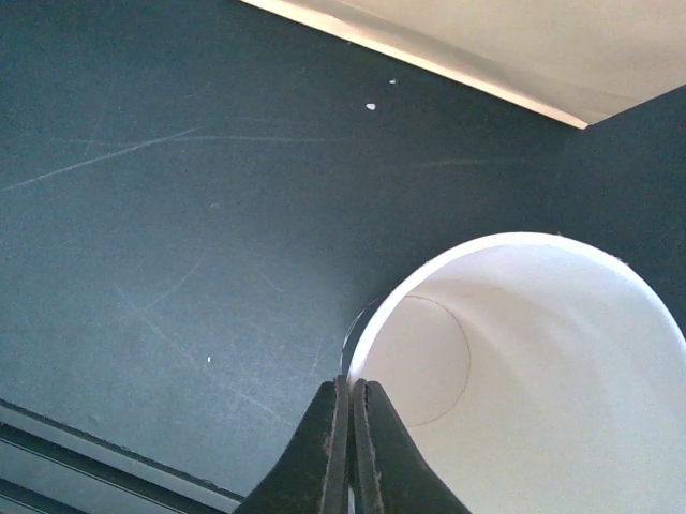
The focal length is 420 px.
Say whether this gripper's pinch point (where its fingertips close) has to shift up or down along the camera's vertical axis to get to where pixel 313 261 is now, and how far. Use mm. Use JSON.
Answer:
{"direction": "up", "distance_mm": 31}

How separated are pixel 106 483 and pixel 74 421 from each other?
39mm

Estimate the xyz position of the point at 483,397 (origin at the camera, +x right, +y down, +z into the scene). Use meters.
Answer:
(0.061, 0.058, 0.174)

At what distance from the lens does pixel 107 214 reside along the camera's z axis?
0.23m

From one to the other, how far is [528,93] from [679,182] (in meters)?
0.10

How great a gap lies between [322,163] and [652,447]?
0.585ft

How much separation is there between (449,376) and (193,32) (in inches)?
8.80

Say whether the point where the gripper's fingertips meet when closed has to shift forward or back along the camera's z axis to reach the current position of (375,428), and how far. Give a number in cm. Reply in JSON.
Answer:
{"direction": "back", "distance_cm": 2.6}

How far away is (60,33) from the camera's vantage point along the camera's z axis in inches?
9.10

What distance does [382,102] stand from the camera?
22.3 cm

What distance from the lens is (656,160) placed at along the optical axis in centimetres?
21.7

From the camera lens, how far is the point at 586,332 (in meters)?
0.13

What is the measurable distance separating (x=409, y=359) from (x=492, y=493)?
67 millimetres

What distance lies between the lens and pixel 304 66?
225 mm

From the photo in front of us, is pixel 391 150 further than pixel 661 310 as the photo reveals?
Yes

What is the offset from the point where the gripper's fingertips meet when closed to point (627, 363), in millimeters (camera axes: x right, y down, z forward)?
(78, -4, 20)

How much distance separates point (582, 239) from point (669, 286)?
0.05 m

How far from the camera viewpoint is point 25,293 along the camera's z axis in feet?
0.76

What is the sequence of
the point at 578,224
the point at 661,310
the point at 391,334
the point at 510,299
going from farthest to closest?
the point at 578,224 > the point at 391,334 > the point at 510,299 > the point at 661,310

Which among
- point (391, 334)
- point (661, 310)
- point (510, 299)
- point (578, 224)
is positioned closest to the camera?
point (661, 310)

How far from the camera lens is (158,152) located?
9.01 inches

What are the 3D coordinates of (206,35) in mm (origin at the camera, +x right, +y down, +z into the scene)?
(-72, -122, 227)

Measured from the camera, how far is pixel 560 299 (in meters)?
0.12

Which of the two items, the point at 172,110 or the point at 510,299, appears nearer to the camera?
the point at 510,299

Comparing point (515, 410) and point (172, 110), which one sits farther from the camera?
point (172, 110)

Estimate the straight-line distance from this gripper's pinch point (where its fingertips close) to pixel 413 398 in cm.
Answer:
11.2

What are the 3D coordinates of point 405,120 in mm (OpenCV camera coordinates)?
(36, -73, 222)
